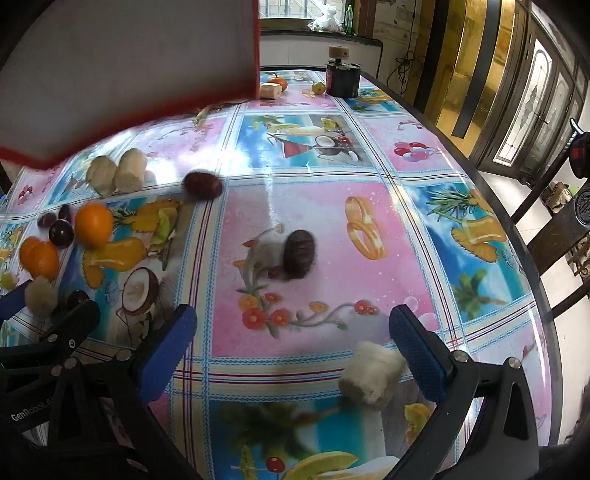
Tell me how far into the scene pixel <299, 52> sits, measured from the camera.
Maybe 87.2cm.
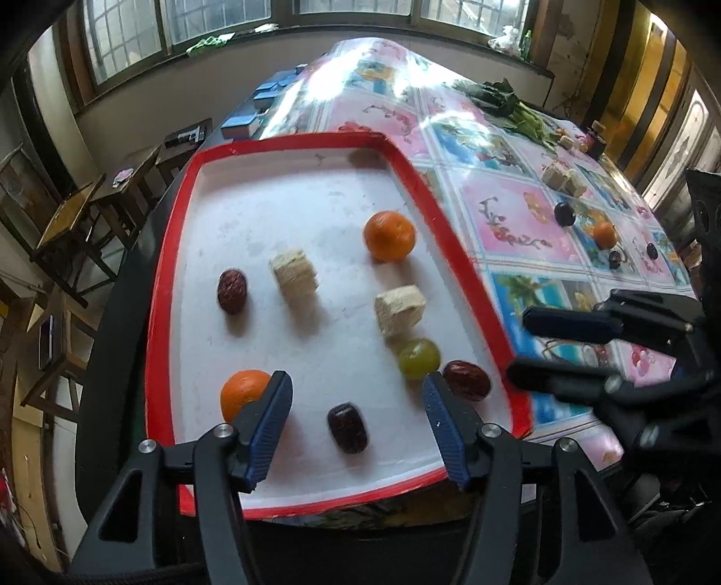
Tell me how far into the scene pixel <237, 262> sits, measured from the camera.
Maybe 19.2cm.
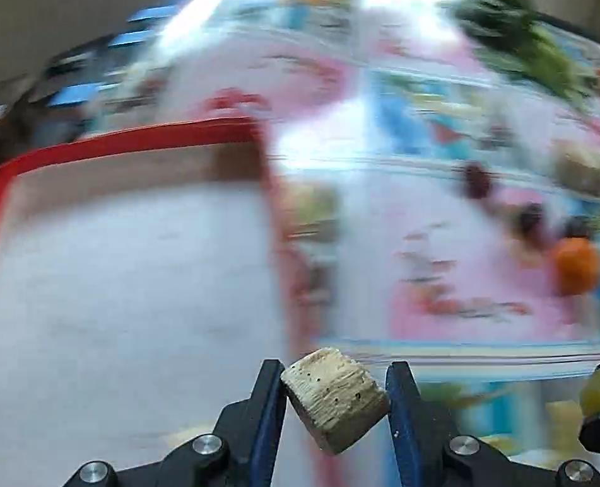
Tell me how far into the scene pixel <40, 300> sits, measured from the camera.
Maybe 20.2cm.
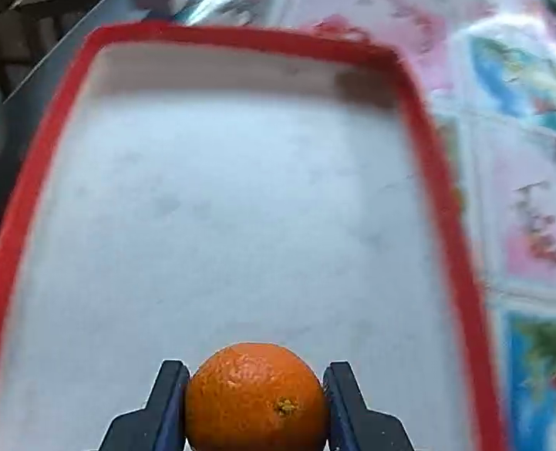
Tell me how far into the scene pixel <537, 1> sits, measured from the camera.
Maybe 47.1cm.
